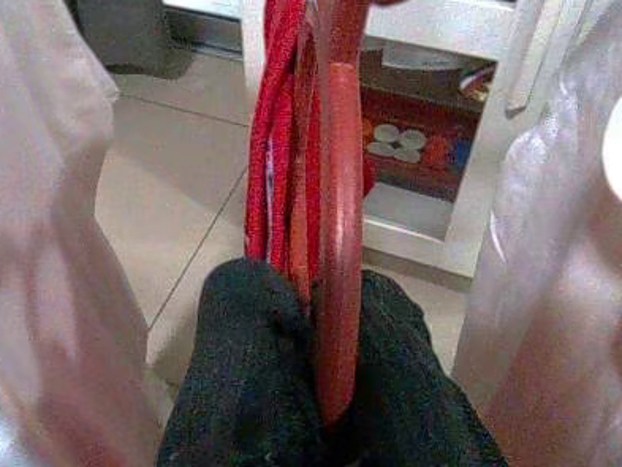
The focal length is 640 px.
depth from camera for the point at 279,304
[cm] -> Approximately 7.5cm.
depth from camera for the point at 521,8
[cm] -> Approximately 64.0cm.
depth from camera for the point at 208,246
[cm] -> Approximately 108.5cm.
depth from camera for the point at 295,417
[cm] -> Approximately 6.4cm.
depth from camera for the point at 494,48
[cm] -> Approximately 70.6cm.
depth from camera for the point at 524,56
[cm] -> Approximately 67.2cm.
